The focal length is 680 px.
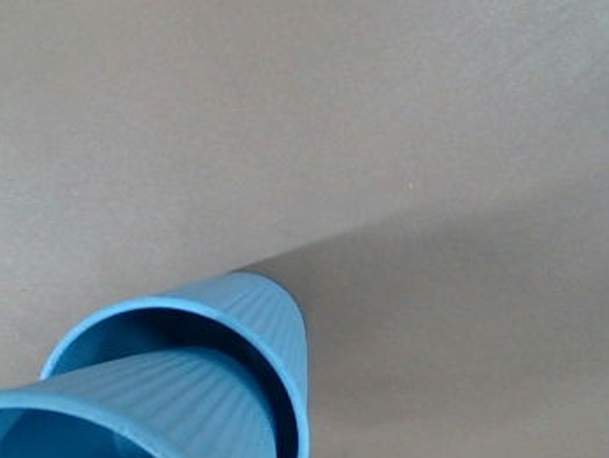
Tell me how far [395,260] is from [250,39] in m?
0.110

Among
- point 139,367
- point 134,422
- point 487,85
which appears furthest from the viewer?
point 487,85

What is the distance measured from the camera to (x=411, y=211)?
0.932ft

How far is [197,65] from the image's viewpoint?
0.946 ft

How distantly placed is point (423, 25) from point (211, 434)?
0.194 m

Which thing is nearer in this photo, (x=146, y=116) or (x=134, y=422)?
(x=134, y=422)

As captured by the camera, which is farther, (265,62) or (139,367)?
(265,62)

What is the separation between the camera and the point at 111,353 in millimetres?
246

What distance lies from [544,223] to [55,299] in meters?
0.219

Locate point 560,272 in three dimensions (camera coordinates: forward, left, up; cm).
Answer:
(27.9, -10.6, -1.8)

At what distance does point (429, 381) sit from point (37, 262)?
7.27 inches

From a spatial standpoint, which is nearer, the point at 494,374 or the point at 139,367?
the point at 139,367

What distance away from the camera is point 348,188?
0.286 metres

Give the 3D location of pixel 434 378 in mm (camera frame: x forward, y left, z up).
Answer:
(292, -56, -65)

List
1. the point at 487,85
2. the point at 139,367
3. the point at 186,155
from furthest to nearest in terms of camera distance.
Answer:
1. the point at 186,155
2. the point at 487,85
3. the point at 139,367

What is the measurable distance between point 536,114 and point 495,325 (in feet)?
0.289

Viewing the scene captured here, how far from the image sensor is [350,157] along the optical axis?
0.285 metres

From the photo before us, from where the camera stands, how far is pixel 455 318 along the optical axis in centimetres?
28.7

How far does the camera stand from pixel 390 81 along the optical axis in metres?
0.278

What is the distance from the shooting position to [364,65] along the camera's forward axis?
279 mm

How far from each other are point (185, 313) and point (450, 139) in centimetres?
12.8

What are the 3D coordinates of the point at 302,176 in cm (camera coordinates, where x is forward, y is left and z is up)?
(28.8, 0.1, 2.2)

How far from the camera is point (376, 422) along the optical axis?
0.298m
